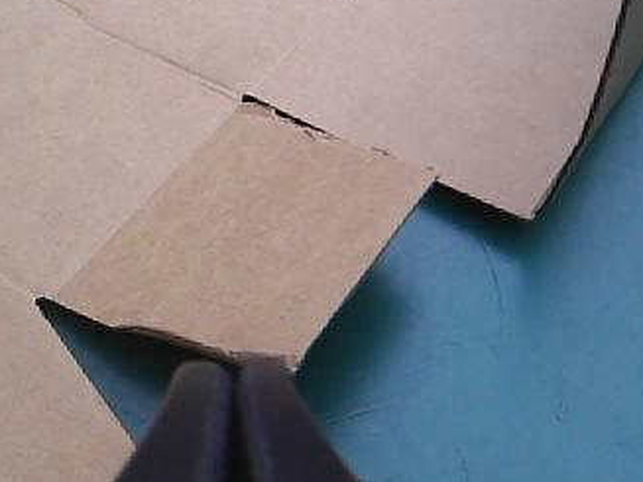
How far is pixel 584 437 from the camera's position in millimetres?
265

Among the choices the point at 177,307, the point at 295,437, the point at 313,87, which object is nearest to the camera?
the point at 295,437

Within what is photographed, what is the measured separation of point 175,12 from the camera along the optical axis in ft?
1.15

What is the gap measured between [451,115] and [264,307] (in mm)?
106

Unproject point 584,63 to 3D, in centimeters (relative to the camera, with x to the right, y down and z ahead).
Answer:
(8.9, -6.0, 34.0)

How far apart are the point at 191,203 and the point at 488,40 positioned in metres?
0.12

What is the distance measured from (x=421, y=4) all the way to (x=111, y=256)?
150 millimetres

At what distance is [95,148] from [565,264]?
5.92 inches

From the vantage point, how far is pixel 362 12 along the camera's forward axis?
13.85 inches

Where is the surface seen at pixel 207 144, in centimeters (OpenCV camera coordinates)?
(-3.7, -3.1, 31.4)

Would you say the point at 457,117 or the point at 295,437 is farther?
the point at 457,117

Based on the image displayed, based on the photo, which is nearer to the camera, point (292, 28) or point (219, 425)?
point (219, 425)

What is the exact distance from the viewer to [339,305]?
25.6 cm

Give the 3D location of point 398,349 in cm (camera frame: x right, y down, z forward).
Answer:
(2.1, 3.0, 27.7)

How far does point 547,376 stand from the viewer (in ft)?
0.90

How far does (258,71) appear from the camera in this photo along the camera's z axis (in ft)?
1.10

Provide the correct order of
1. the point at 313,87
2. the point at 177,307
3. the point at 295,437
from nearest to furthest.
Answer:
the point at 295,437 < the point at 177,307 < the point at 313,87

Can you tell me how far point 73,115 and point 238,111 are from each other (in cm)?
5.6

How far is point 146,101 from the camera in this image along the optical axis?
1.067 ft

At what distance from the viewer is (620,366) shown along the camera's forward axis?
27.7cm

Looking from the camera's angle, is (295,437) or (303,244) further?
(303,244)

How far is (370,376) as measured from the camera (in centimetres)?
27.2

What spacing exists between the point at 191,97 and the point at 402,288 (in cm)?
10.0
